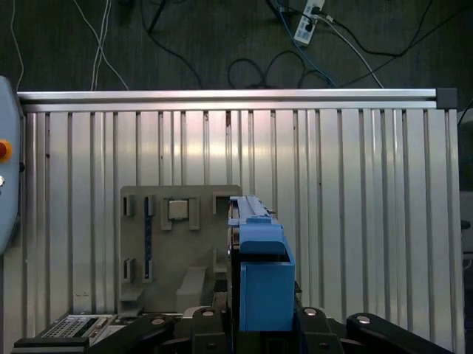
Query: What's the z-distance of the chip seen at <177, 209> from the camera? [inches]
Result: 19.6 in
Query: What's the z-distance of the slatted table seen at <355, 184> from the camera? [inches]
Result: 20.7 in
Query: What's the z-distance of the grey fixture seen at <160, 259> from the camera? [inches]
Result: 19.8 in
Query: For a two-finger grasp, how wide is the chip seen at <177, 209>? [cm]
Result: 3.2 cm
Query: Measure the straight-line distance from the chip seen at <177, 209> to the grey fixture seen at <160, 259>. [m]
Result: 0.092 m
